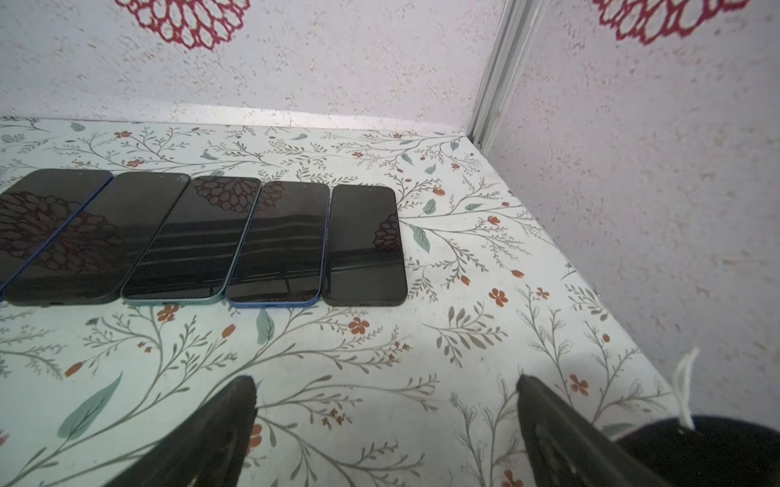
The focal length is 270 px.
[request] If the wrist camera were aimed at the teal-framed phone at (191, 236), which way should it pan to aim at the black-framed phone at (365, 244), left or right?
[reply] right
[request] For a viewer looking at a mirror reflection of this photo, which item sits on the right-hand side, the teal-framed phone at (191, 236) or the black-framed phone at (365, 244)?
[reply] the teal-framed phone
